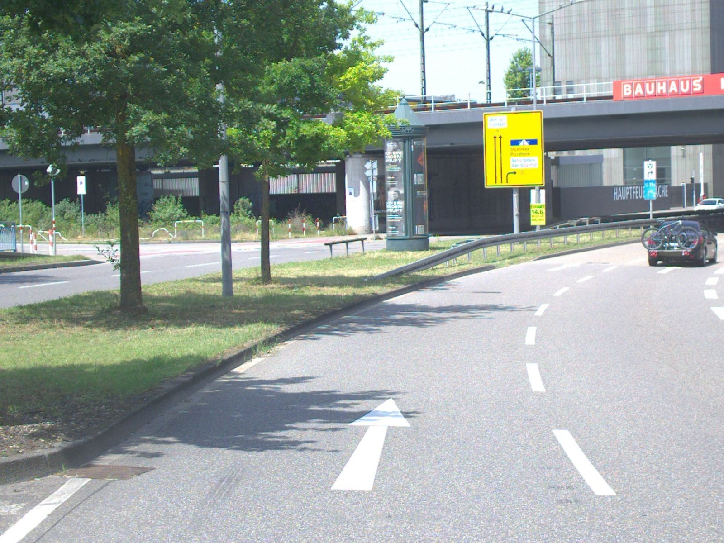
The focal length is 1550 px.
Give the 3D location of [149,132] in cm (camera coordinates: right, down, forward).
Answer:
(-269, -175, 1967)

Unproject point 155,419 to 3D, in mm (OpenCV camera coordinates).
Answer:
(-1637, 1169, 12351)

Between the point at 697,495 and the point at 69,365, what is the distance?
339 inches

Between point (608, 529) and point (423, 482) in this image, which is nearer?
point (608, 529)

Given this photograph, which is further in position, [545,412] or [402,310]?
[402,310]

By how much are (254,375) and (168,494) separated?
714 centimetres

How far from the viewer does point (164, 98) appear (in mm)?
21859

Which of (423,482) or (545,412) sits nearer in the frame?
(423,482)

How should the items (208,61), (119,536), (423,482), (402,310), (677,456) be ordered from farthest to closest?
1. (402,310)
2. (208,61)
3. (677,456)
4. (423,482)
5. (119,536)

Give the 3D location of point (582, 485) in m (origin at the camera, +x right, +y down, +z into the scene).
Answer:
(1.39, 1.35, 9.80)

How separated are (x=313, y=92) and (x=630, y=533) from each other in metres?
25.3

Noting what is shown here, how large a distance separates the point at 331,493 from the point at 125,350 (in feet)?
29.3

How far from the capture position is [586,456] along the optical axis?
11.0 m

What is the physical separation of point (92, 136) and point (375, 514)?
45.8 ft

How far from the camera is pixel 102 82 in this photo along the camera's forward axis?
19433mm

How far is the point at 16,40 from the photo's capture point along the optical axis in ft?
67.5

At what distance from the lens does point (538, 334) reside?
23.0m

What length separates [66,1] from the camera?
34.8 feet

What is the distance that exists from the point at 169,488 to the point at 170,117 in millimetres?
11364

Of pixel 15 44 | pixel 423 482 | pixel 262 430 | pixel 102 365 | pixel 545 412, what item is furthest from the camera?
pixel 15 44

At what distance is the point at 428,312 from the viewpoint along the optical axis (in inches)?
1085

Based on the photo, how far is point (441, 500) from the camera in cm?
916

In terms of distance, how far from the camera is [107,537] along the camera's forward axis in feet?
26.3
